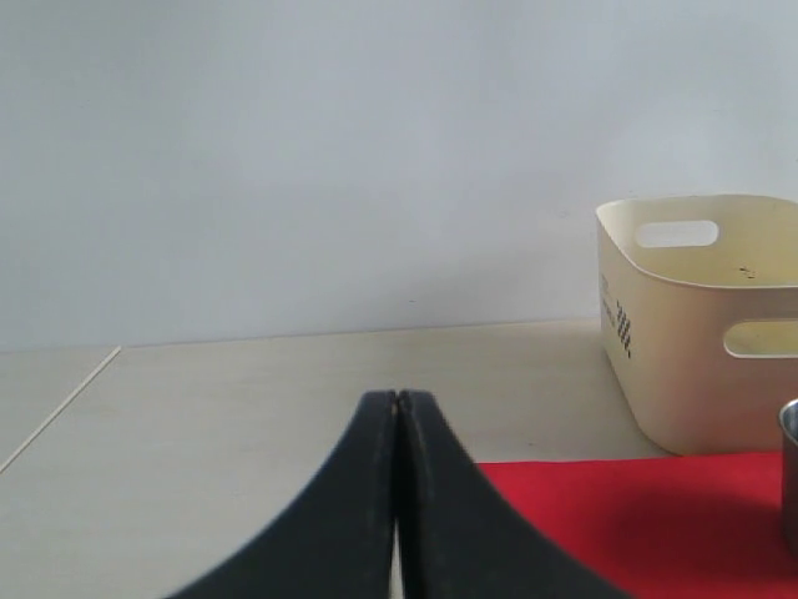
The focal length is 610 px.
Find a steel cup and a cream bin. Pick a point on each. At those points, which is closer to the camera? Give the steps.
Steel cup: pixel (788, 474), depth ~ 35.6 cm
Cream bin: pixel (698, 338), depth ~ 40.9 cm
Compare the depths: 35.6 < 40.9
Closer to the camera: steel cup
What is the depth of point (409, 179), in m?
0.649
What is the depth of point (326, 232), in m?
0.678
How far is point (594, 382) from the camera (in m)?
0.565
